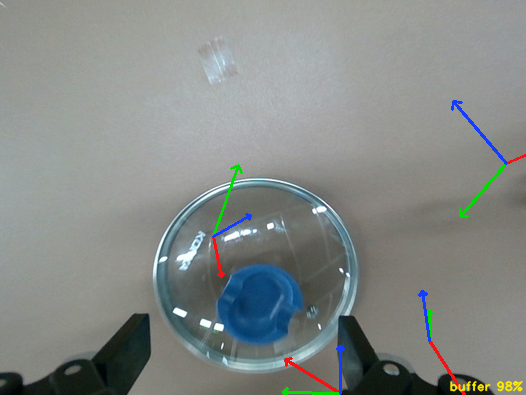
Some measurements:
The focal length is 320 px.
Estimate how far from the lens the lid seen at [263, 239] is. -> Roughly 267 mm.
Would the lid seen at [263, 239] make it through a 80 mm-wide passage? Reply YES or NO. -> NO
